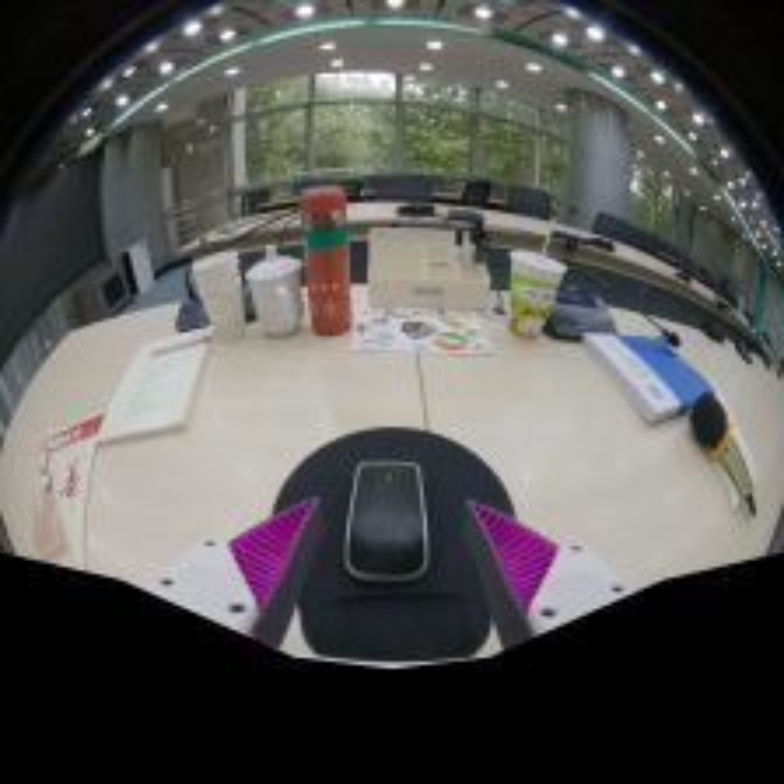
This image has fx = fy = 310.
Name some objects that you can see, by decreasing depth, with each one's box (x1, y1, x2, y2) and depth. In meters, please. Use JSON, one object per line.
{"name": "beige box", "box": [368, 228, 490, 312], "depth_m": 0.536}
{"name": "colorful sticker sheet", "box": [350, 308, 494, 357], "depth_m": 0.480}
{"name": "white lidded mug", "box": [245, 245, 304, 336], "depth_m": 0.399}
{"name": "green paper cup", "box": [508, 252, 567, 340], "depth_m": 0.384}
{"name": "white paper document", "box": [98, 329, 214, 444], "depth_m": 0.349}
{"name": "red thermos bottle", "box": [301, 186, 350, 336], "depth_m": 0.348}
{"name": "black computer mouse", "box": [343, 462, 430, 581], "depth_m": 0.221}
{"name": "black mouse pad", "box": [273, 427, 514, 662], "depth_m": 0.174}

